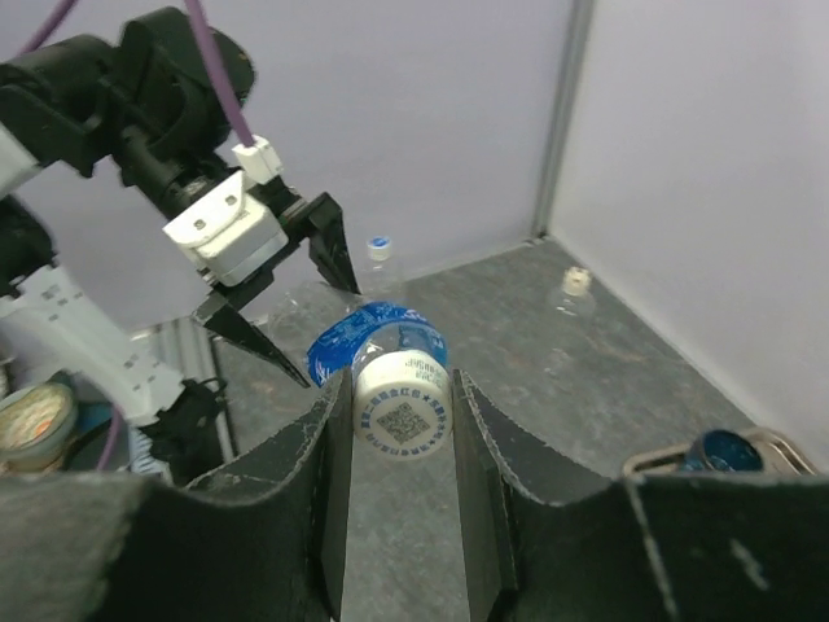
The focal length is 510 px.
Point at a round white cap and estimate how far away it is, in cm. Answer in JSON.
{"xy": [402, 389], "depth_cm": 13.4}
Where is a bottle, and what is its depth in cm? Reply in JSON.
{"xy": [381, 284], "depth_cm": 74.1}
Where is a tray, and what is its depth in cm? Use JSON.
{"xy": [784, 459], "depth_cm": 69.3}
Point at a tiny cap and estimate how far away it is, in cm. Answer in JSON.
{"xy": [378, 245], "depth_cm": 71.0}
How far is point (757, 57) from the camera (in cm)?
62.6
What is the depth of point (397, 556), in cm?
60.6
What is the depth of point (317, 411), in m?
0.11
